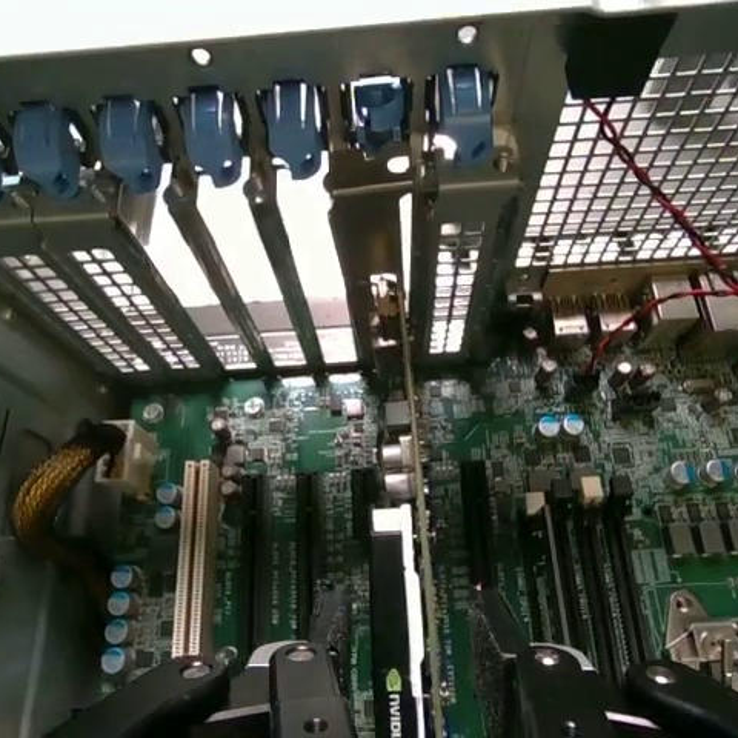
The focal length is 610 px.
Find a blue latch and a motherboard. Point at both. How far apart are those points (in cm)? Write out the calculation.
Blue latch: pixel (128, 137), depth: about 14.0 cm
Motherboard: pixel (672, 518), depth: about 21.8 cm
Difference in the image plane: about 19.9 cm
Depth difference = 21.8 - 14.0 = 7.8 cm
Total distance = sqrt(difference in the image plane^2 + depth difference^2) = sqrt(19.9^2 + 7.8^2) = 21.4 cm
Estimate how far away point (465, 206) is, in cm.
15.4
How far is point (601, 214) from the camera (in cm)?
19.4
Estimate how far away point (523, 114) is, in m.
0.152
